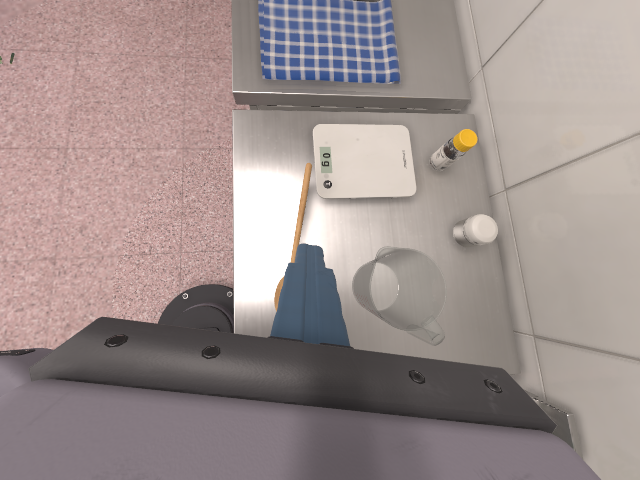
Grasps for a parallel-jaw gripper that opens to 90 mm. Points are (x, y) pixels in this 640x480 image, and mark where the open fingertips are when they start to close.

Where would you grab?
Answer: [[446, 136], [466, 158]]

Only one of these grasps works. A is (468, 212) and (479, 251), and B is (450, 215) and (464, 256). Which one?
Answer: A

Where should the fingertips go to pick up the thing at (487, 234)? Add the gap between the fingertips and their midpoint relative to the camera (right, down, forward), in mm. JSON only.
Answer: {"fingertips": [[467, 212], [481, 250]], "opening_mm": 82, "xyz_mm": [325, -18, 510]}

